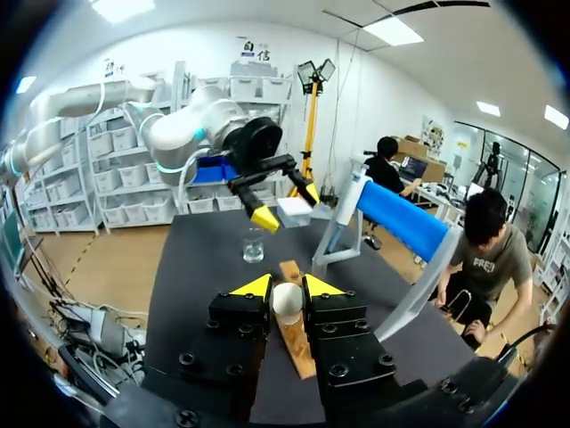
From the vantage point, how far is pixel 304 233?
2.211 ft

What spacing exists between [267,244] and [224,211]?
0.955 feet

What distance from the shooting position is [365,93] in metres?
2.422

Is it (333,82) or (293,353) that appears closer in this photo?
(293,353)

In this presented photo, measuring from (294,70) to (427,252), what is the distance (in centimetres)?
203.8

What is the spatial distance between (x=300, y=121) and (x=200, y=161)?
1378 millimetres

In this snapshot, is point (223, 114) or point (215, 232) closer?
point (223, 114)

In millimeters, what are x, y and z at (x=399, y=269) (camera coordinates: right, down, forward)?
(1096, 607, 1561)

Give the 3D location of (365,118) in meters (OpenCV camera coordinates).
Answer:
(1.243, -1.459, 2.618)

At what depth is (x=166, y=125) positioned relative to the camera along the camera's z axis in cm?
28.6

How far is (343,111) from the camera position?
245.6cm

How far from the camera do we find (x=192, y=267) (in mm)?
463

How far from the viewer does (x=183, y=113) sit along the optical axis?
12.33 inches

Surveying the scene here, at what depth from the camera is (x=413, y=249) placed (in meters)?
0.268

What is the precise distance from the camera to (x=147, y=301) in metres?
0.996

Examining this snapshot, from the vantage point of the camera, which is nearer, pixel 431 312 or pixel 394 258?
pixel 431 312

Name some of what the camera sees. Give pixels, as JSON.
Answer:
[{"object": "white stopper", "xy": [287, 305]}]

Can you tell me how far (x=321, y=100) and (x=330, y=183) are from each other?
50.56 inches
